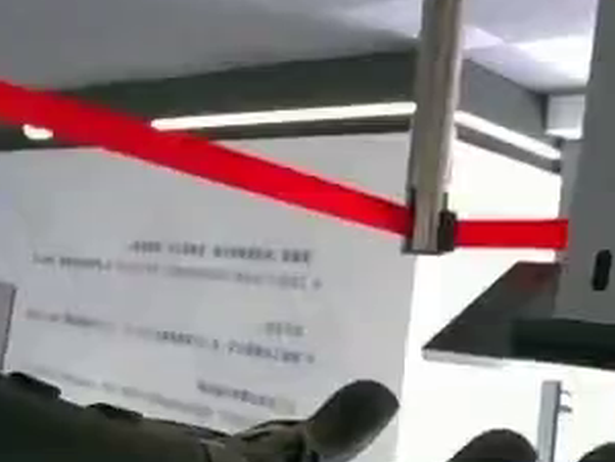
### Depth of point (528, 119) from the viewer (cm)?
about 378.6cm

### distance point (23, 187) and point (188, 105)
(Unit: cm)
about 137.9cm

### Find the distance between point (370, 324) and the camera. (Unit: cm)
about 342.2cm

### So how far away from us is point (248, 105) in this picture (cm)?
about 401.4cm

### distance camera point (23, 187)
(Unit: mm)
about 5222mm

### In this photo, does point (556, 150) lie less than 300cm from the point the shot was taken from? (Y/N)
N

